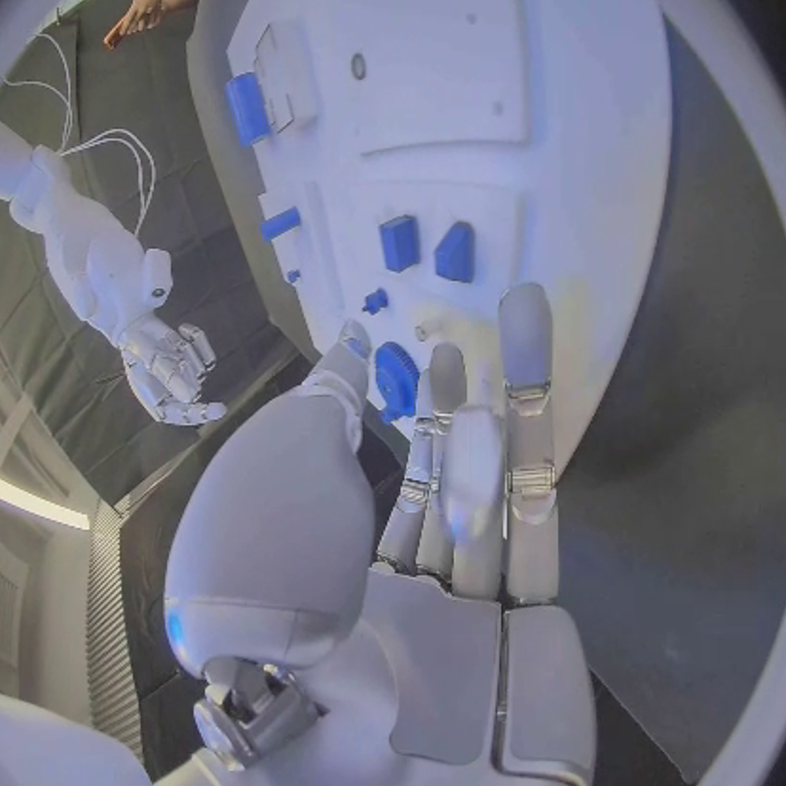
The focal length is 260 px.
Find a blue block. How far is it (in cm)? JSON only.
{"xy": [454, 255], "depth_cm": 9.9}
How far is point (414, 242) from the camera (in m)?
0.129
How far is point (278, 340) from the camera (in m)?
1.394
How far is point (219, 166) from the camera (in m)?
0.417
